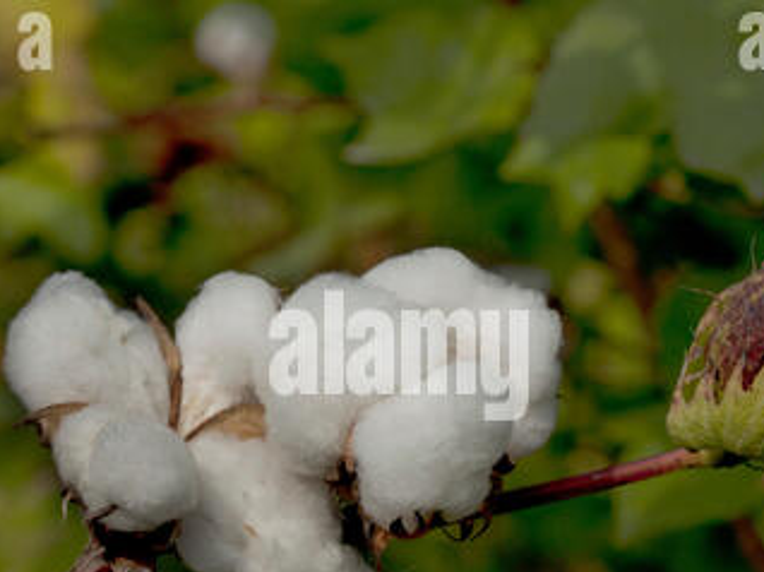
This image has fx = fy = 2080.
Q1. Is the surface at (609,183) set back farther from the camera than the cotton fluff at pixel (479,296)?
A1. Yep

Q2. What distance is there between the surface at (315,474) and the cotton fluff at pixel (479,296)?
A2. 1.7 inches

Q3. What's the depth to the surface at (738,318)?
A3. 14.3 inches

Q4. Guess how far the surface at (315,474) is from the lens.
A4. 14.4 inches

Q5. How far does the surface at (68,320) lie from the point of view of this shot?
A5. 14.7 inches

